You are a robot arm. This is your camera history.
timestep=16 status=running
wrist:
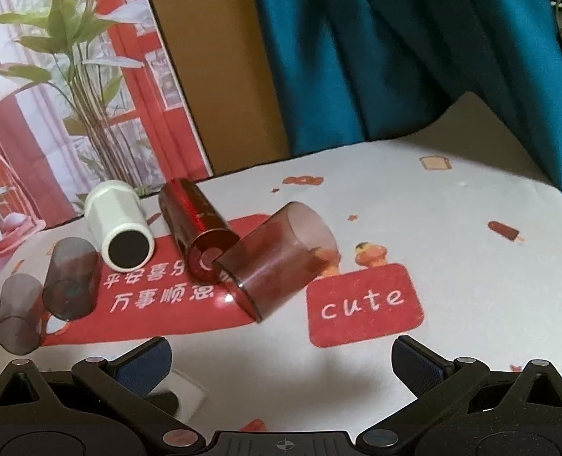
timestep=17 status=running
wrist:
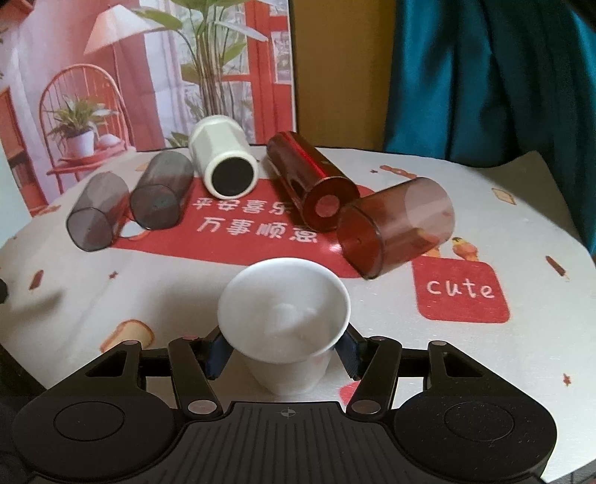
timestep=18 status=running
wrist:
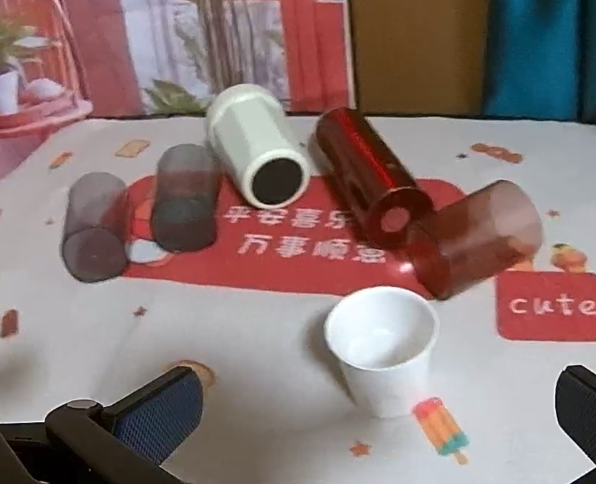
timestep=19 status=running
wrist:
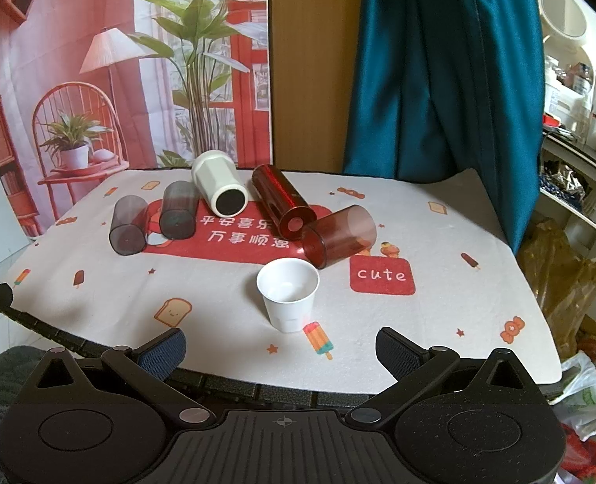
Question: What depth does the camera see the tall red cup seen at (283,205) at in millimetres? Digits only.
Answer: 455

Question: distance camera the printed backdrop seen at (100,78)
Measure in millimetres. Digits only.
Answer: 656

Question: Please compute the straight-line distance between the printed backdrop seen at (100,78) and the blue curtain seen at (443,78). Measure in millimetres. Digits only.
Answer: 943

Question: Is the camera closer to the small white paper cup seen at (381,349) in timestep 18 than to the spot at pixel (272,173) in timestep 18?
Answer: yes

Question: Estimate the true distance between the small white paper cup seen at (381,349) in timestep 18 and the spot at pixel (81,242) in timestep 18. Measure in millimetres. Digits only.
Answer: 285

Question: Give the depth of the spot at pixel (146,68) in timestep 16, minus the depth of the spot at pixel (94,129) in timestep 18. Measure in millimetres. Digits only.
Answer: -131

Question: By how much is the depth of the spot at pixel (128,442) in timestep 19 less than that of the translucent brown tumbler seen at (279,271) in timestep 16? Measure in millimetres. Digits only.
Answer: 231

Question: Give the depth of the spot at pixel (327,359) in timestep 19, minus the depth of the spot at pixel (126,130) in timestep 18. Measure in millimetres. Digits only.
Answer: -463

